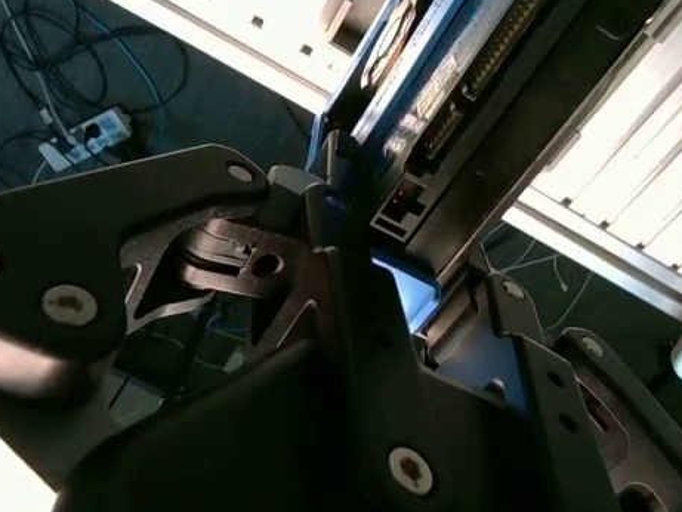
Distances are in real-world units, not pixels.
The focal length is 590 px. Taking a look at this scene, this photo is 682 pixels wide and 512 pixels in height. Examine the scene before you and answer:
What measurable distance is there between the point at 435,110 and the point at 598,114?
1.169 ft

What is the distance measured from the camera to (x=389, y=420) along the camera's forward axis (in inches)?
2.85

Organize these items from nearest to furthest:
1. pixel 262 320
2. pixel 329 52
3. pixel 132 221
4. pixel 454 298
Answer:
pixel 132 221 < pixel 262 320 < pixel 454 298 < pixel 329 52

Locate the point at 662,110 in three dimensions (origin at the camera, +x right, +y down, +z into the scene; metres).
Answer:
(0.236, -0.107, 0.422)

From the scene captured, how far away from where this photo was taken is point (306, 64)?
0.42 metres

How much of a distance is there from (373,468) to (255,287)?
0.05m

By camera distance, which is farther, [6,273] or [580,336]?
[580,336]

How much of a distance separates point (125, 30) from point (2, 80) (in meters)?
0.33

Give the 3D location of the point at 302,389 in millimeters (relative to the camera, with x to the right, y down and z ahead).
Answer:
(-5, 18, 78)

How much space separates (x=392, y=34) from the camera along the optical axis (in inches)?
7.18

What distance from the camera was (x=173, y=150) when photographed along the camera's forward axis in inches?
53.99

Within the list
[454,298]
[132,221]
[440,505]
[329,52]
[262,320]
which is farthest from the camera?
[329,52]

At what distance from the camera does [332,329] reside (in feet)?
0.28

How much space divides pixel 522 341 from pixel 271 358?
0.157ft

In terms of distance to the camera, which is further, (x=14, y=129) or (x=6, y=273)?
(x=14, y=129)

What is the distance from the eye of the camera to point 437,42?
134 millimetres

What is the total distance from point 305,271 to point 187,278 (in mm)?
23

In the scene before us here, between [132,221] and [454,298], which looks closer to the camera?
[132,221]

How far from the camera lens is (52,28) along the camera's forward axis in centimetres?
123.4

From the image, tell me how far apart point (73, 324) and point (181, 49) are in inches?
51.04

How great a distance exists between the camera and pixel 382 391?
0.08 m

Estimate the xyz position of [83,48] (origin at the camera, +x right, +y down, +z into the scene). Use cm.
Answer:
(-56.1, -45.3, 125.2)

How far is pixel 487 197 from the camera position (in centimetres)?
12.6
